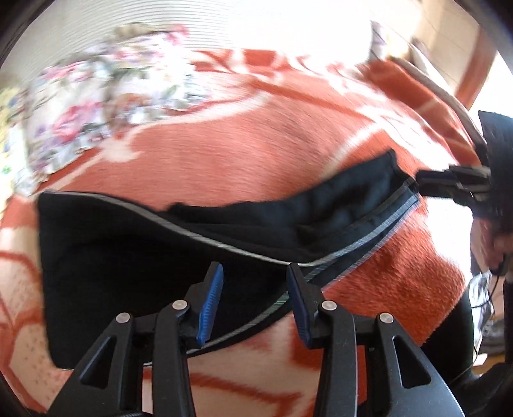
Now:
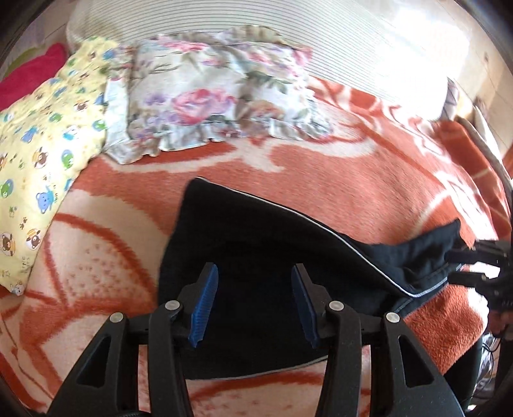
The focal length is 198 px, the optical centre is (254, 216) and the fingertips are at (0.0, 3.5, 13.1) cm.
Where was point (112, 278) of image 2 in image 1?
[29, 293]
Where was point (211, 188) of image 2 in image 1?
[50, 199]
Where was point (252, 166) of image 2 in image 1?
[112, 161]
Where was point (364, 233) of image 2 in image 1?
[235, 194]
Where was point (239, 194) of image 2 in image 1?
[73, 196]
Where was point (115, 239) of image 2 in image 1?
[27, 261]
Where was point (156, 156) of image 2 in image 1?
[48, 179]
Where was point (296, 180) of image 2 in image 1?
[151, 159]
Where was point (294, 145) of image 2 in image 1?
[156, 125]
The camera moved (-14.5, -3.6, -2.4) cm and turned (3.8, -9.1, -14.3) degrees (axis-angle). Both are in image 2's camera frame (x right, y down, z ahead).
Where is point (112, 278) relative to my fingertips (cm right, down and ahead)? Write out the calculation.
Same point in image 1: (29, 293)
Lens distortion: too large to triangulate
Depth: about 18.3 cm
Right of the camera: about -16.9 cm
Down from the camera: about 7.4 cm
From the fingertips = (right, down, depth) - fingertips = (-16.9, 7.4, 18.3) - (0.0, 3.5, 13.1) = (-16.9, 3.9, 5.2) cm
Would closing now pinch that exact spot? no
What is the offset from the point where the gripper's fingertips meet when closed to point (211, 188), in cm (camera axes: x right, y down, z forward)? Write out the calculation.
Same point in image 1: (50, 199)
Lens distortion: too large to triangulate
Depth: about 17.9 cm
Right of the camera = (x - centre x) * depth / focal length = (211 - 254) * 17.9 / 198 = -3.9 cm
Down from the camera = (y - centre y) * depth / focal length = (188 - 216) * 17.9 / 198 = -2.5 cm
From the fingertips = (right, down, depth) - fingertips = (-3.9, -2.5, 17.9) - (0.0, 3.5, 13.1) = (-3.9, -6.0, 4.8) cm
Would closing now pinch that exact spot? no
